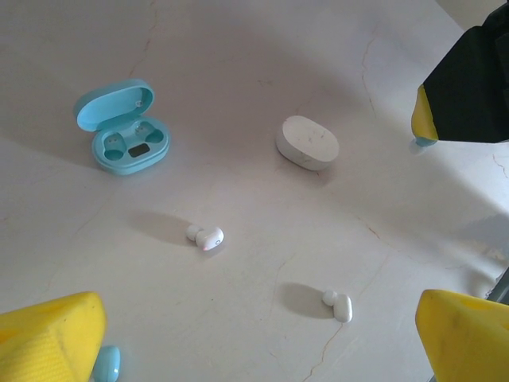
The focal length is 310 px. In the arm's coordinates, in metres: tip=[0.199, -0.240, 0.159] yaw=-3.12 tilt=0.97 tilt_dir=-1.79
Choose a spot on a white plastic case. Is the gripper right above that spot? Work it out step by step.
White plastic case: at (308, 142)
Where the gripper would land: (194, 333)
Offset right in the picture ≈ 0.085 m
Offset up in the picture ≈ 0.157 m
Picture right, in the arm's axes = (cos(yaw), sin(yaw)) = (cos(-3.12), sin(-3.12)) = (-1.000, -0.022)
Picture up, in the arm's axes = (-sin(yaw), cos(yaw)) = (0.022, -1.000)
Move = offset right × picture right + offset up × picture up = 0.085 × (-1.000, -0.022) + 0.157 × (0.022, -1.000) = (-0.082, -0.159) m
Goal = tip + move = (0.199, -0.240) + (-0.082, -0.159) = (0.117, -0.399) m
Length of the move = √((-0.082)² + (-0.159)²) = 0.179 m
Lined up (within 0.02 m)? 0.179 ≥ 0.02, so no
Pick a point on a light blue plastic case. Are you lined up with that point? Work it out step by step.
Light blue plastic case: at (123, 127)
Where the gripper would land: (194, 333)
Offset right in the picture ≈ -0.070 m
Offset up in the picture ≈ 0.145 m
Picture right, in the arm's axes = (cos(yaw), sin(yaw)) = (cos(-3.12), sin(-3.12)) = (-1.000, -0.022)
Picture up, in the arm's axes = (-sin(yaw), cos(yaw)) = (0.022, -1.000)
Move = offset right × picture right + offset up × picture up = -0.070 × (-1.000, -0.022) + 0.145 × (0.022, -1.000) = (0.073, -0.143) m
Goal = tip + move = (0.199, -0.240) + (0.073, -0.143) = (0.272, -0.383) m
Length of the move = √(0.073² + (-0.143)²) = 0.161 m
Lined up (within 0.02 m)? 0.161 ≥ 0.02, so no
